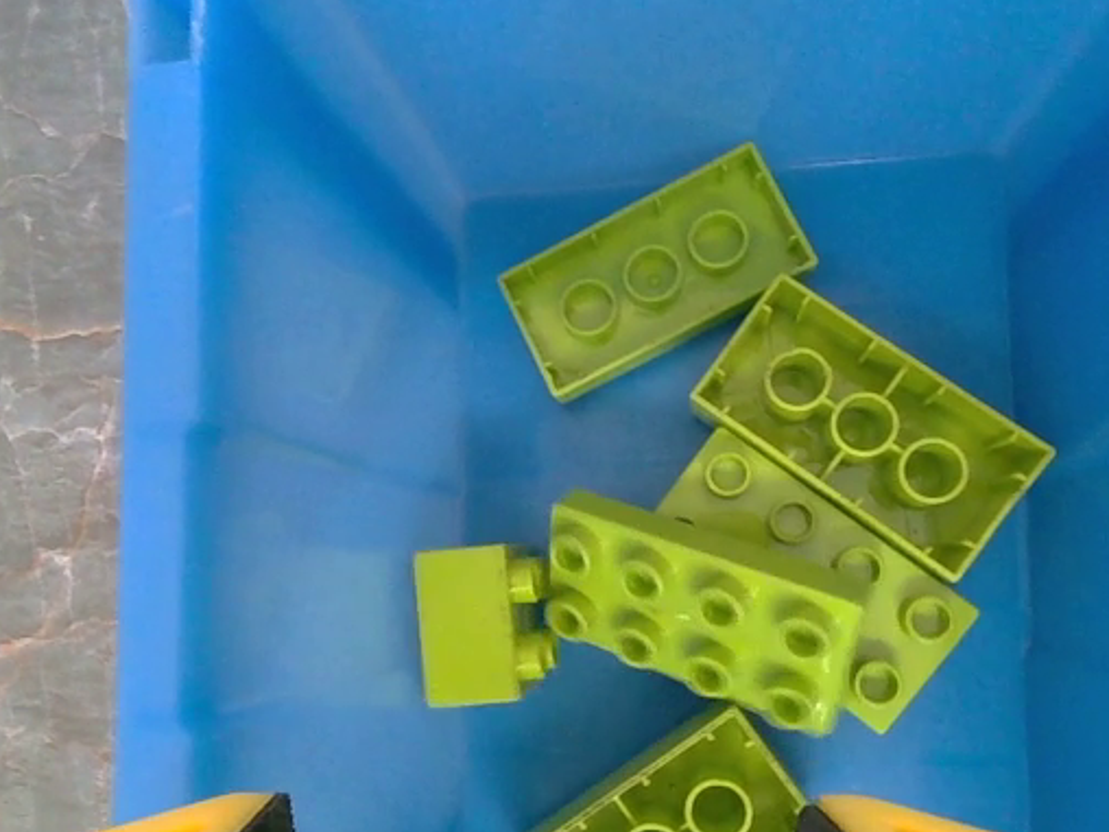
If the photo were rotated 90 degrees clockwise, which would be further left: the lime green Lego brick at 603,302 or the small green square brick at 479,592?

The small green square brick.

Suppose the picture is drawn on a screen starting at its top row. Which shows up first, the small green square brick at 479,592 or the lime green Lego brick at 603,302?

The lime green Lego brick.

